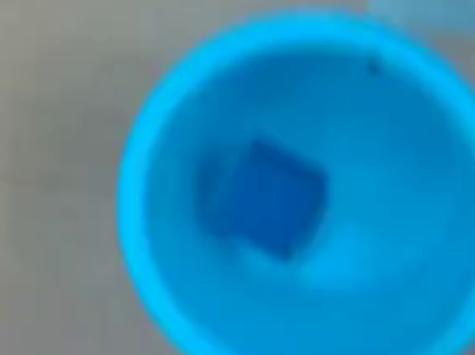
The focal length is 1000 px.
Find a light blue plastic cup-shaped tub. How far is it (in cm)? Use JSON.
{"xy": [359, 318], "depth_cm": 30.0}
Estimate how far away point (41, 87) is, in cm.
34.0
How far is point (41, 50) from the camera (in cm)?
33.7
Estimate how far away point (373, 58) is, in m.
0.245
